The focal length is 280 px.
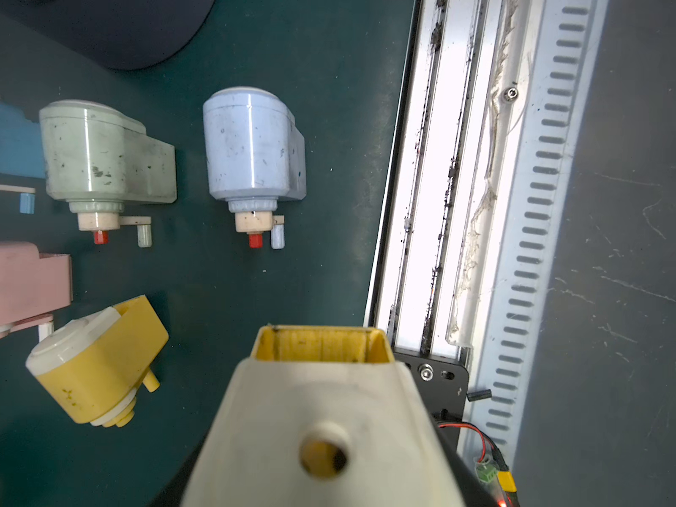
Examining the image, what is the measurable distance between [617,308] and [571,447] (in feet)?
0.36

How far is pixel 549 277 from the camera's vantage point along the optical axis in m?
0.24

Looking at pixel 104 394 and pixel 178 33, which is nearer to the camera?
pixel 104 394

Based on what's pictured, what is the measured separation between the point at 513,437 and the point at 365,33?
33.9 cm

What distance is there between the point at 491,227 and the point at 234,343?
24.6 cm

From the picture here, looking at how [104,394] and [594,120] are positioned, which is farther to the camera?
[594,120]

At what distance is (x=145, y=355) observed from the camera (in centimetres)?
23.9

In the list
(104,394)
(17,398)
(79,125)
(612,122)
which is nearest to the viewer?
(79,125)

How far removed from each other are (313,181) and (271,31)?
0.13 meters

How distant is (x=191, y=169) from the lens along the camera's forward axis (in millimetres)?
256

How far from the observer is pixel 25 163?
239mm

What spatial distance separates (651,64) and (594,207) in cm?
10.1

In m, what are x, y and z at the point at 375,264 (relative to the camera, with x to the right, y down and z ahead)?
(0.032, 0.008, 0.252)

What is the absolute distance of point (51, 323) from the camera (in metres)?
0.27

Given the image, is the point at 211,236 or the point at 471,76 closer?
the point at 471,76

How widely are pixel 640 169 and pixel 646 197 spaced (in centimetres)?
2.0

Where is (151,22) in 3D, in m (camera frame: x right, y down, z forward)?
(-0.145, -0.168, 0.206)

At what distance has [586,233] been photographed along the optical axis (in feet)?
0.76

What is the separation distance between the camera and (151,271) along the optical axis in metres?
0.27

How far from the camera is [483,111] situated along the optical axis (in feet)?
0.76

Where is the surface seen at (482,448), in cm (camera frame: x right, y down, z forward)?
(11.8, 15.1, 24.8)

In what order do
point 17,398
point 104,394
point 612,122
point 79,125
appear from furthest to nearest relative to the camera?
point 17,398 → point 612,122 → point 104,394 → point 79,125

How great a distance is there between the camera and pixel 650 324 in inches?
9.16
